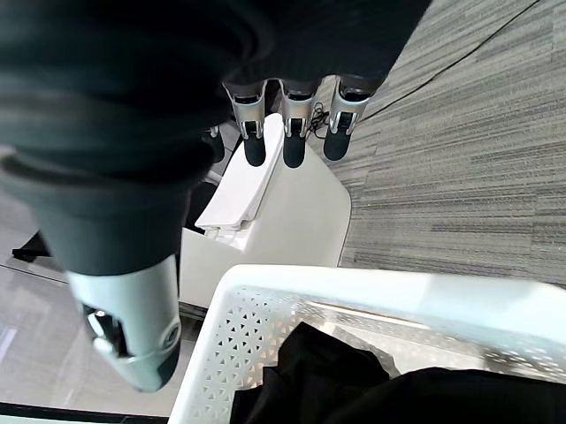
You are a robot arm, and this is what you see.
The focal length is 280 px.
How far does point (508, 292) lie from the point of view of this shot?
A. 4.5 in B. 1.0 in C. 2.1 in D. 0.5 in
A
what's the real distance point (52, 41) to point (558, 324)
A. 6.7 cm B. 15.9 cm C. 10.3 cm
B
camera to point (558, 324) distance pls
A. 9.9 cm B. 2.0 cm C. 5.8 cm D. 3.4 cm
A
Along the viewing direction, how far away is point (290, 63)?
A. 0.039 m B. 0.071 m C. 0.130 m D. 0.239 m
B
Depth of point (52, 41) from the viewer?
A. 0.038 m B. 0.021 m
A
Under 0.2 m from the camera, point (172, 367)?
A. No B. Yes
B
